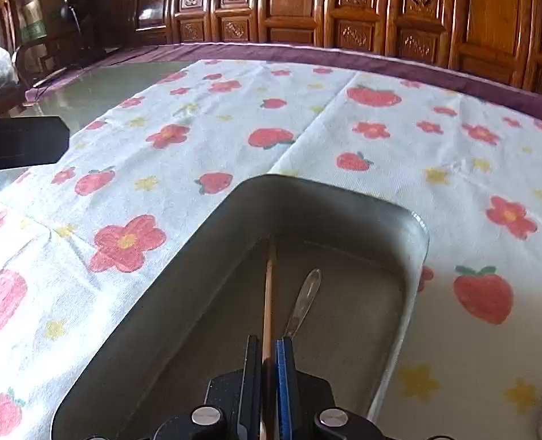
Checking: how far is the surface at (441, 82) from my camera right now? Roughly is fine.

approx. 856 mm

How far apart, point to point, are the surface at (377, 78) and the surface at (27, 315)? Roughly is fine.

approx. 575 mm

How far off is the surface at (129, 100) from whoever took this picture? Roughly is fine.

approx. 541 mm

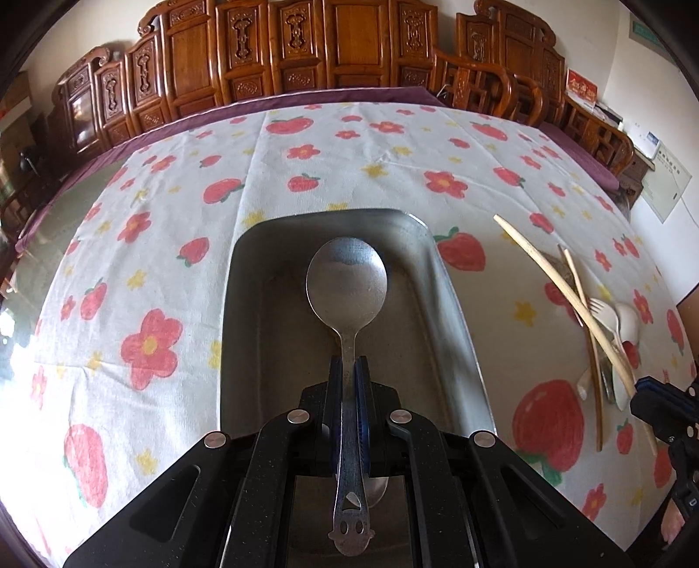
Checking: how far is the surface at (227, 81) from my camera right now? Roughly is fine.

approx. 753 mm

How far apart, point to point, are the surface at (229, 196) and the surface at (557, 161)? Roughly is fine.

approx. 596 mm

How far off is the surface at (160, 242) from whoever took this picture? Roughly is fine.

approx. 231 mm

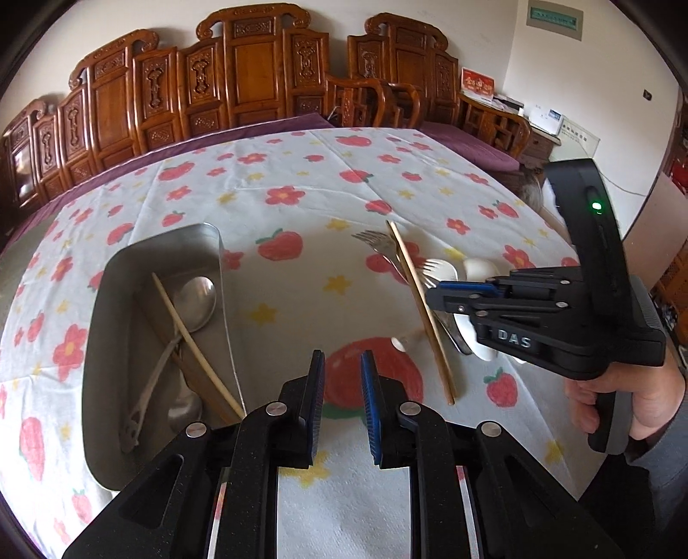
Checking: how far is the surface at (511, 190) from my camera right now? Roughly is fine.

approx. 1044 mm

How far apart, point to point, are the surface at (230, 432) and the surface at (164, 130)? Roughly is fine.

approx. 1305 mm

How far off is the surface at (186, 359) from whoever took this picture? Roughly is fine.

approx. 182 mm

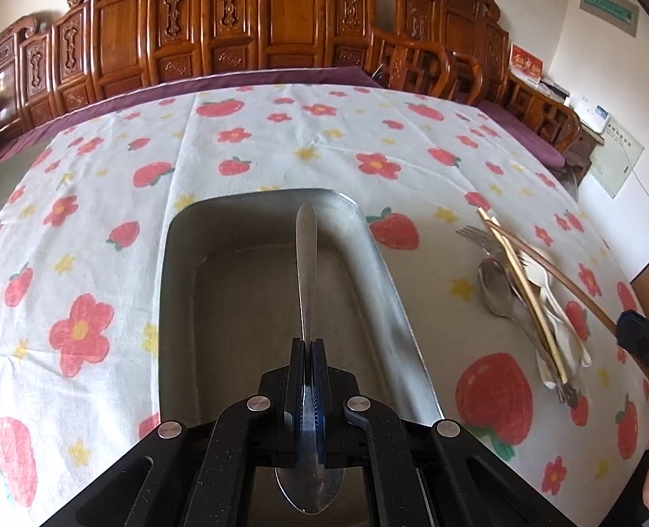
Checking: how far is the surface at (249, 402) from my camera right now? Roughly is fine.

approx. 75 mm

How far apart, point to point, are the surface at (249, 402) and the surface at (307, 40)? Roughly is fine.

approx. 1239 mm

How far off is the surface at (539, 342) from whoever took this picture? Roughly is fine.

approx. 196 mm

